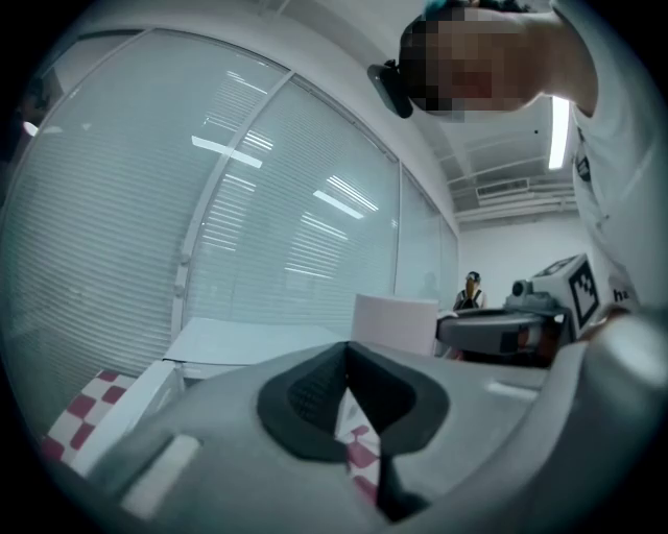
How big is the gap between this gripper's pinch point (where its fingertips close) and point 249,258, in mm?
601

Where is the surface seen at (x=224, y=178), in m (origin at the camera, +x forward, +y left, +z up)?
(0.517, 0.451, 0.356)

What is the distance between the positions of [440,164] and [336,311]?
3.35 m

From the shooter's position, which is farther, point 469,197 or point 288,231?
point 469,197

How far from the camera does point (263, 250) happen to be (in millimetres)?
624

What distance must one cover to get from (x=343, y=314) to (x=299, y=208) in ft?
2.02

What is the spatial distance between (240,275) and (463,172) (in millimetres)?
3620

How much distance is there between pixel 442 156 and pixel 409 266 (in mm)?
2592

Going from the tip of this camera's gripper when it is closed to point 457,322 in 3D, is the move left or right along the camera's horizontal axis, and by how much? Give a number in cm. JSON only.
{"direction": "right", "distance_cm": 10.1}

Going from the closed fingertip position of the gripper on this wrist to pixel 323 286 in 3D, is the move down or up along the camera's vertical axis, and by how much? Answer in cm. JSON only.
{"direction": "down", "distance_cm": 5.1}

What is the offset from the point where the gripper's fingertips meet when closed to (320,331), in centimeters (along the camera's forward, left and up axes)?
(59.9, 7.6, -25.6)

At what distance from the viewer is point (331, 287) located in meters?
0.82

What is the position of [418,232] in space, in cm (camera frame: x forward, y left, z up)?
(150.2, -85.3, 35.0)

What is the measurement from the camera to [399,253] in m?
1.24

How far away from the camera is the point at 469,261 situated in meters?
2.66

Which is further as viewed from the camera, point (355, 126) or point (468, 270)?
point (468, 270)

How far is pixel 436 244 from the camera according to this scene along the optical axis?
1862 millimetres

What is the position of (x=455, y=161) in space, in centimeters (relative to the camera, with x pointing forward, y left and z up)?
(218.6, -223.7, 195.6)

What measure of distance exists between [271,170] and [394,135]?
150.1cm

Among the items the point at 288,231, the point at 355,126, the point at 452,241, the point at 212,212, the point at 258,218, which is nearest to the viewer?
the point at 212,212

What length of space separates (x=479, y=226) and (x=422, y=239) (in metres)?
2.49

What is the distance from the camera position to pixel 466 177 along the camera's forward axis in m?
2.22

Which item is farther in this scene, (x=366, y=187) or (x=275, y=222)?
(x=366, y=187)

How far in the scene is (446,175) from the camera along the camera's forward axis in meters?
2.59

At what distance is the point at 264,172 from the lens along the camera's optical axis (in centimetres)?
62.3

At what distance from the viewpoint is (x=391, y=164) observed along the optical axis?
127.7cm

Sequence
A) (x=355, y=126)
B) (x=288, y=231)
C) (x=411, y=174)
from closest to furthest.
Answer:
(x=288, y=231) < (x=355, y=126) < (x=411, y=174)
